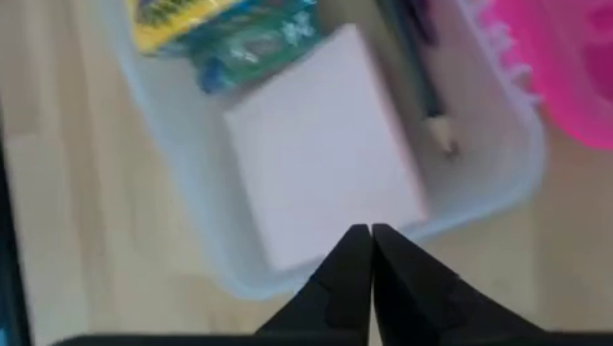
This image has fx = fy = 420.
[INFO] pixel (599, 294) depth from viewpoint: 14.1 centimeters
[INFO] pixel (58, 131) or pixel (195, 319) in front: pixel (195, 319)
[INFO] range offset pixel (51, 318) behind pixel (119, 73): 5.8 centimeters
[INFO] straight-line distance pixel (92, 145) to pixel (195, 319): 12.0 centimeters
